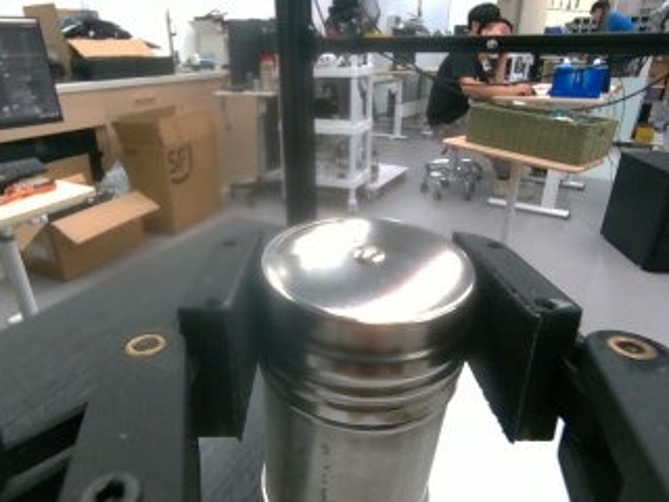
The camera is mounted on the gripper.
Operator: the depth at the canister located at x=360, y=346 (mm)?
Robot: about 66 millimeters
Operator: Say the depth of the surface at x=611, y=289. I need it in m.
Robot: about 2.070 meters
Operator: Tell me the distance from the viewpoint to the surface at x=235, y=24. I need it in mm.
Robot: about 2645 millimeters
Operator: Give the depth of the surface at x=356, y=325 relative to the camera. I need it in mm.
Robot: about 65 millimeters
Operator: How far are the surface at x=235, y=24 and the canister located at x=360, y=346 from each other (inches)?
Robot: about 117.0 inches
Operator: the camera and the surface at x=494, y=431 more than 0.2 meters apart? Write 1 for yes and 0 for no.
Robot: 1
